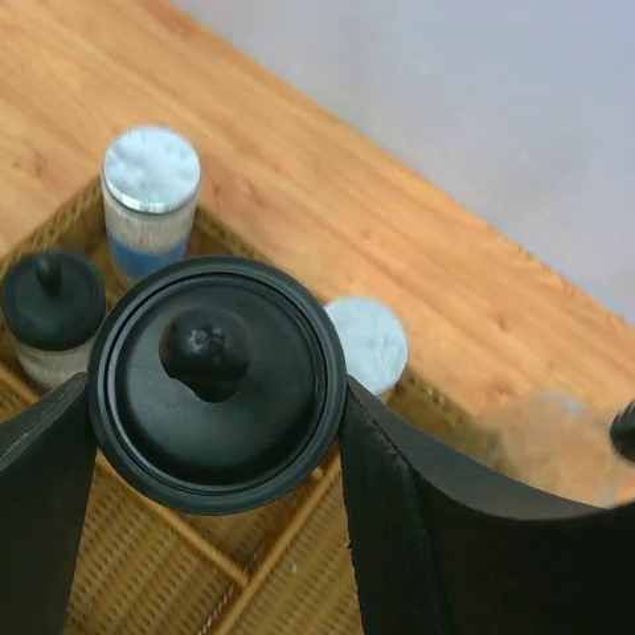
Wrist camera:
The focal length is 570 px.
the black cap at pixel 217,377 grasp width - 5.9 centimeters
3D dist the grey-lidded jar at pixel 151,162 to the wicker basket at pixel 249,572 - 26.9 centimeters
the grey-lidded jar at pixel 151,162 depth value - 33.4 centimeters
the wicker basket at pixel 249,572 distance to camera - 37.4 centimeters
camera range to the black cap at pixel 217,377 - 10.6 centimeters
